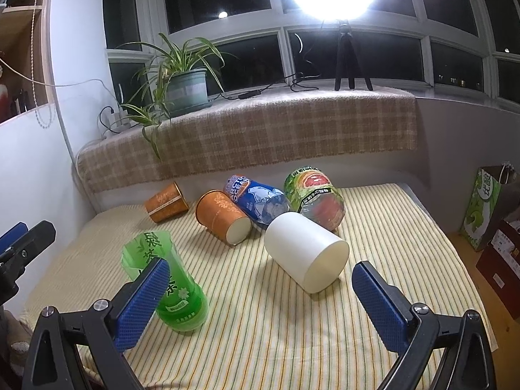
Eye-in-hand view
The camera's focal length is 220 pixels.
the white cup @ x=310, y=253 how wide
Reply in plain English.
A grasp on the white cup @ x=310, y=253 requires a jaw opening of about 67 millimetres.
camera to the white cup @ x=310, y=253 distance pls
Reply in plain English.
Relative to the camera, the white cup @ x=310, y=253 sits at a depth of 221 millimetres.
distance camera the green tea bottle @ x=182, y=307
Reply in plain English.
The z-distance from the camera to the green tea bottle @ x=182, y=307 is 201 millimetres.
